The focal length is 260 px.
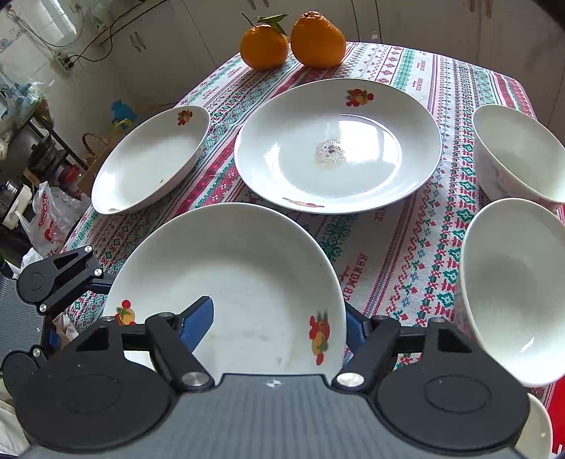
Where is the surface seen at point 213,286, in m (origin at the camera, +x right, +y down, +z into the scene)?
(-0.041, 0.031, 0.178)

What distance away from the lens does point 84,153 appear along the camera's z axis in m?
1.377

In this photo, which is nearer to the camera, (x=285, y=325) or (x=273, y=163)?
(x=285, y=325)

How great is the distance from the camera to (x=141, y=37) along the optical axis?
1.030 meters

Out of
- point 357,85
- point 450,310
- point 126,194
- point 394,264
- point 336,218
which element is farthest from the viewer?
point 126,194

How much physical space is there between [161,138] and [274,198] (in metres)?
0.260

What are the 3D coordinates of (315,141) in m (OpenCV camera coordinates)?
(0.042, -0.101, 0.248)

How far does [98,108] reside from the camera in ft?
4.382

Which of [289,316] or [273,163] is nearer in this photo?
[289,316]

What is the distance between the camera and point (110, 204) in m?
0.277

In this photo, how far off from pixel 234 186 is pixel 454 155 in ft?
0.715

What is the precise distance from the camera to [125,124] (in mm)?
1092

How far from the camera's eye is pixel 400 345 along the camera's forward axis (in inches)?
3.24

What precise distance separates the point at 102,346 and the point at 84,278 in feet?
0.479

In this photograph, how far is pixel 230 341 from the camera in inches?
6.67

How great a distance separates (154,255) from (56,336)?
0.122 meters

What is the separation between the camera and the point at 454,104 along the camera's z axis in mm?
228

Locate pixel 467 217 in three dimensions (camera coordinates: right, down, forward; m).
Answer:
(0.151, -0.019, 0.164)

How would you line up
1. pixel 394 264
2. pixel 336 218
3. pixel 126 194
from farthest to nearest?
pixel 126 194
pixel 336 218
pixel 394 264

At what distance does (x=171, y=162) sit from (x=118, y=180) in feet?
0.285

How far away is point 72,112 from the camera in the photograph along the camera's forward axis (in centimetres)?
118.9

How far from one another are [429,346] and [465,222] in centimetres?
14.9

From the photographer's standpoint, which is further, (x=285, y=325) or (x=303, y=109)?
(x=303, y=109)
